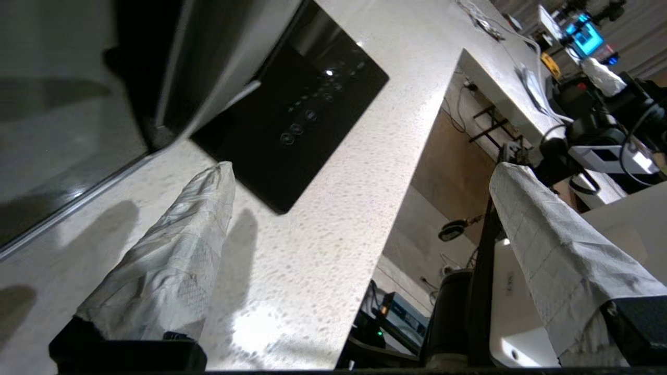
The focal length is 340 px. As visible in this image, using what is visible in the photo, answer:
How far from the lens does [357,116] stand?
407 mm

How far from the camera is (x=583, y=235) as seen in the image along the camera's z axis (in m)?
0.08

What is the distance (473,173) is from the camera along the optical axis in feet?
7.28

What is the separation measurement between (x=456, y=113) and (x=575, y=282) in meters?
2.49

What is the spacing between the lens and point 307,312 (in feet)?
0.85

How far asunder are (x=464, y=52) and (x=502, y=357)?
0.64 metres

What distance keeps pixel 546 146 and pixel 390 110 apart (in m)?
0.41

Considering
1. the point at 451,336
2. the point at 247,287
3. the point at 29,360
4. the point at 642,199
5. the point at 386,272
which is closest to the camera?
the point at 29,360

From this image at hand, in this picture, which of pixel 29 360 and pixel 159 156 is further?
pixel 159 156

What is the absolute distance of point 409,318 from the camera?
1026 millimetres

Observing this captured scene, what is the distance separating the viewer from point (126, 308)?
0.222 feet

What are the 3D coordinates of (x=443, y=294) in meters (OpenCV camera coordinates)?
(0.203, 0.187, 0.619)

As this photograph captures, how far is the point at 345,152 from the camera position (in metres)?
0.37

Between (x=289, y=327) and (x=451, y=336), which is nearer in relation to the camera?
(x=289, y=327)

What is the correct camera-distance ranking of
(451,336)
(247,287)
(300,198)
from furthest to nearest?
(451,336) → (300,198) → (247,287)

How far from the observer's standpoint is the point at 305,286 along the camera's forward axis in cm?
26.7

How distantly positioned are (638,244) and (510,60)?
75.0cm

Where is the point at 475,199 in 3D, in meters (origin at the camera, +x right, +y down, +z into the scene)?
(0.885, 0.042, 2.101)

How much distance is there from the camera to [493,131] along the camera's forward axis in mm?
2443

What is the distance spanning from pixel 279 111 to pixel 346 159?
3.40 inches

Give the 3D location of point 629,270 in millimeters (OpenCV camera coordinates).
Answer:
(66, 17, 75)

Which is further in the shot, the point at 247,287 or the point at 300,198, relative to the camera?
the point at 300,198

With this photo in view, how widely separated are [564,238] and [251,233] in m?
0.22
